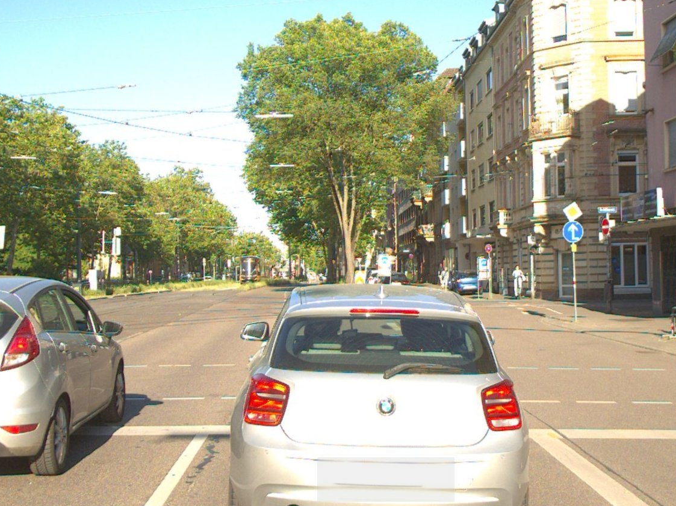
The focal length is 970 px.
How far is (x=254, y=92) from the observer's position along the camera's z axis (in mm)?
64536

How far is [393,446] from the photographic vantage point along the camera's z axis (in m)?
5.05

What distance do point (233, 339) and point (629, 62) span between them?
108 ft

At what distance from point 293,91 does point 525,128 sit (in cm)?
1564

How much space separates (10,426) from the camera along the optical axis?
657cm

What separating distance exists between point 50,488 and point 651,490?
4.30 m

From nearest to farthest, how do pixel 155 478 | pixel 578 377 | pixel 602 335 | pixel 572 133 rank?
pixel 155 478
pixel 578 377
pixel 602 335
pixel 572 133

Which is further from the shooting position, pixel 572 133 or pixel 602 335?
pixel 572 133

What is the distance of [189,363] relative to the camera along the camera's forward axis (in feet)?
52.0

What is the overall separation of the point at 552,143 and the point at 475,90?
2240cm

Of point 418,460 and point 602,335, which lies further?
point 602,335

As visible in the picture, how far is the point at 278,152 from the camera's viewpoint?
61.3 meters

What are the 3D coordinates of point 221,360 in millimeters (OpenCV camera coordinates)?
(-1942, 1723, 16315)

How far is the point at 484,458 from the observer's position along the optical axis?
198 inches

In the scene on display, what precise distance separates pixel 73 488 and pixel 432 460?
10.1 feet

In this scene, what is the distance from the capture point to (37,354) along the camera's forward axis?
6.83m

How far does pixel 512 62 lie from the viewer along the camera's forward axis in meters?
56.5

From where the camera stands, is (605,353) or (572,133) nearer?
(605,353)

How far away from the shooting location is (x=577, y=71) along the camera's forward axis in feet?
157

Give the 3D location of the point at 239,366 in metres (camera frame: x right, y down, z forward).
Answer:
(-1.53, 1.68, 15.03)

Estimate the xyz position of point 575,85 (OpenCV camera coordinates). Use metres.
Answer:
(11.76, -7.92, 48.01)

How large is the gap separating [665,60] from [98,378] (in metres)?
27.8

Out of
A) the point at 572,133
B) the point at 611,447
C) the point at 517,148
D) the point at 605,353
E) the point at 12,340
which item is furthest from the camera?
the point at 517,148
